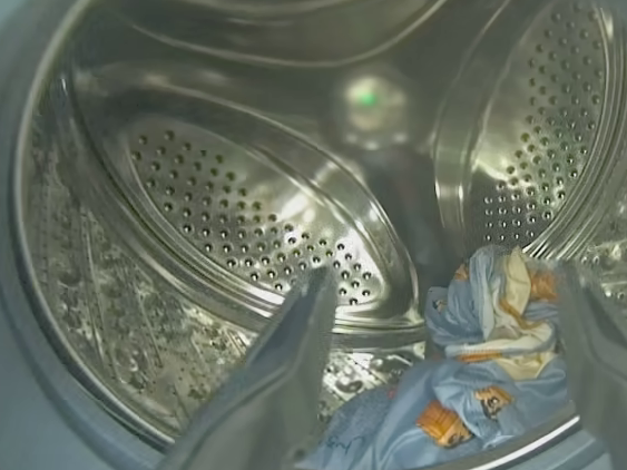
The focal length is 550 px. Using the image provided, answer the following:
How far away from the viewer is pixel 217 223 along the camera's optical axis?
55.7 centimetres

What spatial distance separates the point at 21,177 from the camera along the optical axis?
0.785 ft

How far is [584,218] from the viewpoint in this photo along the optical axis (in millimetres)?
540

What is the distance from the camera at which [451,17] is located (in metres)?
0.442

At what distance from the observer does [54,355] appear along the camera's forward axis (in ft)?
0.875

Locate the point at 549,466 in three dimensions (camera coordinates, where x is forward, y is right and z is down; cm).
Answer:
(29.6, 12.9, 13.1)

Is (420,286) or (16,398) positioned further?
(420,286)

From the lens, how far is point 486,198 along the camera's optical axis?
1.820ft

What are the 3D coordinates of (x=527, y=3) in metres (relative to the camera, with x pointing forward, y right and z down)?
(0.436, 0.181, -0.202)

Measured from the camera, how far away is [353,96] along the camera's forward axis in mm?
489

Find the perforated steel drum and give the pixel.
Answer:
[248, 129]

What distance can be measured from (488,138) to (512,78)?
65 millimetres

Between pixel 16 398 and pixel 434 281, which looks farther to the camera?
pixel 434 281

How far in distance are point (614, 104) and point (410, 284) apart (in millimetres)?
285

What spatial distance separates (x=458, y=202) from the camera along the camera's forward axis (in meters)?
0.552

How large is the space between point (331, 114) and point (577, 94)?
24.4cm

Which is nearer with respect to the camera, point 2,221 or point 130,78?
point 2,221

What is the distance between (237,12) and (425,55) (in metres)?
0.157
